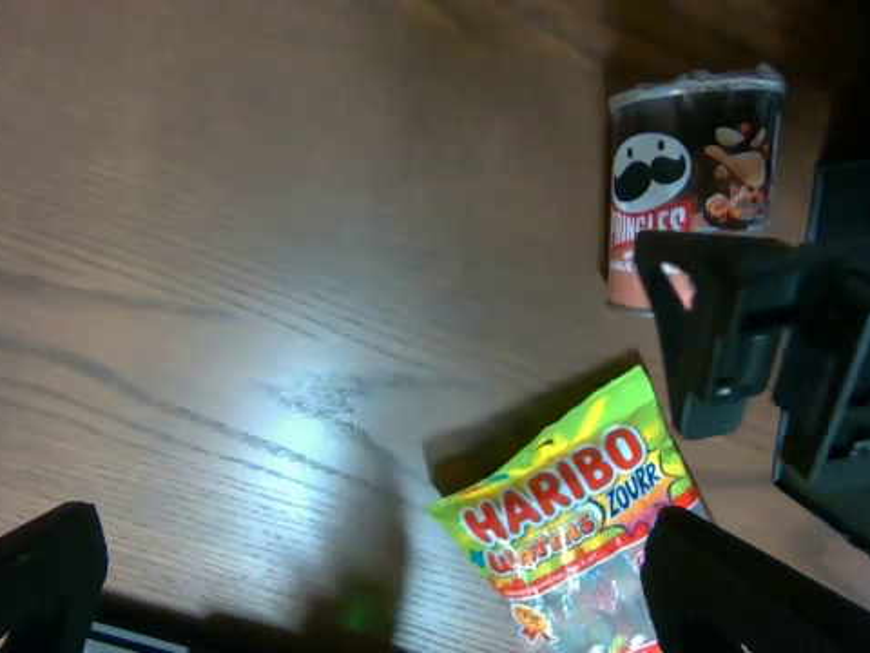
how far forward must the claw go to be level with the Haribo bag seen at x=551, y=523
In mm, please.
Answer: 173 mm.
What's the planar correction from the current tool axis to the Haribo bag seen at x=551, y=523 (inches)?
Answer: Right: 4.0 in / down: 6.6 in.
